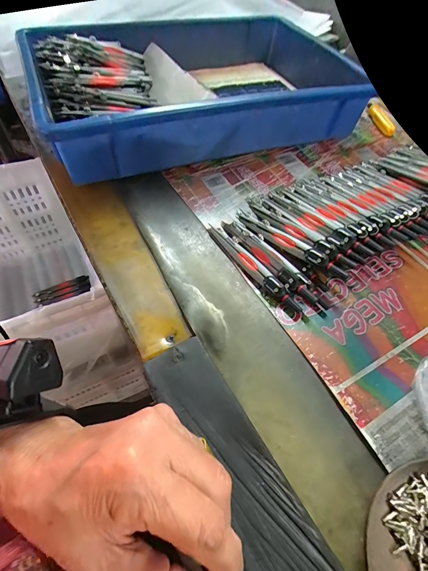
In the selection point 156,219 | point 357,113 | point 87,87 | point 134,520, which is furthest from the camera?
point 357,113

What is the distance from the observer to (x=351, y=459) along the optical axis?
20.6cm

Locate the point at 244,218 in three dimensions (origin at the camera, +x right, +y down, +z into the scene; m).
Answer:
(0.033, -0.073, 0.326)

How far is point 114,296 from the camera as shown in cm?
26.3

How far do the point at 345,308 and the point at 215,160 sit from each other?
246mm

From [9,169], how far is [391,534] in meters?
0.663

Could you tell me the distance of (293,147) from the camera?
1.376 feet

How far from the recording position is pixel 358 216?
31.4cm

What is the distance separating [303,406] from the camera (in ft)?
0.731

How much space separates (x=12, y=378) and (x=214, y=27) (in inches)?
22.92

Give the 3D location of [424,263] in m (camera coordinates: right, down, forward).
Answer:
(0.220, -0.023, 0.312)

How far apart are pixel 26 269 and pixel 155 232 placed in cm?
50.6

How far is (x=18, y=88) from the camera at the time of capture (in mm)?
427

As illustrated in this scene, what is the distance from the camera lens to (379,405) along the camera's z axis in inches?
8.93

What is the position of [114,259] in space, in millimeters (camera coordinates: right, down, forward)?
(-95, -25, 287)

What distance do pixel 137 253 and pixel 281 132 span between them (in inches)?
10.19

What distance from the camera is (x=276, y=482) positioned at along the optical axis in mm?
189

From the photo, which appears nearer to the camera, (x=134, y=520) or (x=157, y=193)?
(x=134, y=520)

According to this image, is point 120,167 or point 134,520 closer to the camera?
point 134,520

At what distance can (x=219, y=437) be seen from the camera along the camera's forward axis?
203 millimetres

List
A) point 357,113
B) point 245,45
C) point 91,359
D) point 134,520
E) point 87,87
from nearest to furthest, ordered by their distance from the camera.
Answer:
1. point 134,520
2. point 87,87
3. point 357,113
4. point 91,359
5. point 245,45

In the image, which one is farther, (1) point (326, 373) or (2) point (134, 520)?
(1) point (326, 373)

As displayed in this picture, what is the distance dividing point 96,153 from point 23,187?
1.118ft
